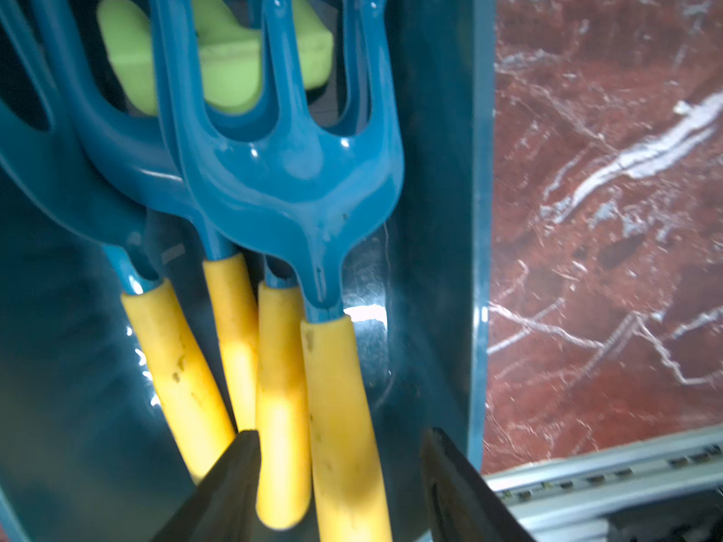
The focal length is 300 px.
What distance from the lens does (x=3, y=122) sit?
0.072 metres

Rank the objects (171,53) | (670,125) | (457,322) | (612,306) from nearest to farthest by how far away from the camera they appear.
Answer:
(171,53), (457,322), (670,125), (612,306)

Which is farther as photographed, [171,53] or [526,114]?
[526,114]

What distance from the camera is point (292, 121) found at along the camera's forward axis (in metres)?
0.089

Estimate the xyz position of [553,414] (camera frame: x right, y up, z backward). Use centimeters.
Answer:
(12.3, -8.7, -20.6)

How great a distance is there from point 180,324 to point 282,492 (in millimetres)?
75

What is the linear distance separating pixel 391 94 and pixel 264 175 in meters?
0.046

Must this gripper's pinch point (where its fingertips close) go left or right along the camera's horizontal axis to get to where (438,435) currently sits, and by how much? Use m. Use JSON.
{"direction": "right", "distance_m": 0.029}

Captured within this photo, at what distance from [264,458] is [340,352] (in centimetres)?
5.9

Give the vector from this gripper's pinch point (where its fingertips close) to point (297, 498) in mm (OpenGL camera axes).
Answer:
(-19, -36, -26)

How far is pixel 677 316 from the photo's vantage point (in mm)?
199

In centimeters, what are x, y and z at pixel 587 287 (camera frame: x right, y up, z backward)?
(12.9, -0.9, -18.4)

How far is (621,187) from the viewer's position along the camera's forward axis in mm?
170

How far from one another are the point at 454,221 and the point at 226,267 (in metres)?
0.087

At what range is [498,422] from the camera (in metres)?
0.201

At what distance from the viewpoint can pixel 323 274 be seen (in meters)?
0.094

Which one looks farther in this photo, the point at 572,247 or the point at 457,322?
the point at 572,247

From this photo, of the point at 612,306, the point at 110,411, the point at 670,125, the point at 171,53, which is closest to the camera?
the point at 171,53

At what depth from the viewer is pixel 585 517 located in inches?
9.46

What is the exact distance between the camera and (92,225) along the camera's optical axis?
0.094 m

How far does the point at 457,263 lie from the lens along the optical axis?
101mm

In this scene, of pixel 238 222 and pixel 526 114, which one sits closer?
pixel 238 222

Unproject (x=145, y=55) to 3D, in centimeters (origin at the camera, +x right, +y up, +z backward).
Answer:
(-6.4, 5.9, -8.4)

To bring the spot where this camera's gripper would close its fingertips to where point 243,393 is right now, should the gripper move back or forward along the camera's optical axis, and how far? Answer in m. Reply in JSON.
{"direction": "forward", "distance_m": 0.030}

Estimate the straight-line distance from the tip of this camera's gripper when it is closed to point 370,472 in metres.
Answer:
0.014

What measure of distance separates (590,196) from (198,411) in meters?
0.213

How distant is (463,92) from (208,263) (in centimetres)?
10.5
